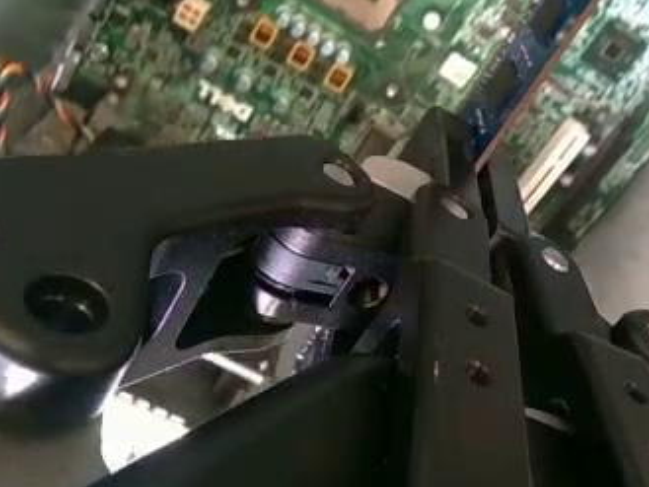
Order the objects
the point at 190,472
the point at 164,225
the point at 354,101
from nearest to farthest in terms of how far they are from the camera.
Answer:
the point at 190,472 → the point at 164,225 → the point at 354,101

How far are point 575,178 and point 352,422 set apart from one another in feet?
0.975

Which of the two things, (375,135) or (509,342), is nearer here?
(509,342)

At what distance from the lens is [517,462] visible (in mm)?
73

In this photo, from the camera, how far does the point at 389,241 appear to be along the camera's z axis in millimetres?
116

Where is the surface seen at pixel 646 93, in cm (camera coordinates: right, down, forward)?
(14.4, -6.7, 33.0)

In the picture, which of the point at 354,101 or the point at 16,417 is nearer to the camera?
the point at 16,417

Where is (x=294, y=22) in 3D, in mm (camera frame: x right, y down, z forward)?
(-12, -95, 333)

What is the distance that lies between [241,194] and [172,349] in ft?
0.067

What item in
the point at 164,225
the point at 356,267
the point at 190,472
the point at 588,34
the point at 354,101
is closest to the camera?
the point at 190,472

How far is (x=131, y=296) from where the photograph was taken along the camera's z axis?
7.9cm

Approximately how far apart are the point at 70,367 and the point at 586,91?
308mm

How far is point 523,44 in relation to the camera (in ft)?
0.470

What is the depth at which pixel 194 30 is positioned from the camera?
343 mm

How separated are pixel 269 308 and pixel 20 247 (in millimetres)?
39

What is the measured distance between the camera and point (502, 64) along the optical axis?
14.9 centimetres

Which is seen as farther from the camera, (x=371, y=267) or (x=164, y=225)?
(x=371, y=267)

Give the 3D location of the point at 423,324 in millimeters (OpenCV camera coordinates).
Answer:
(11, 9, 88)

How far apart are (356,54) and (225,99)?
0.210 feet

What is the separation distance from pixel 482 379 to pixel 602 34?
0.278m

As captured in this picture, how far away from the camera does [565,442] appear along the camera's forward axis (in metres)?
0.087

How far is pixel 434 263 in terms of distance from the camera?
103 millimetres

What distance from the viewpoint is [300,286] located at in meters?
0.115
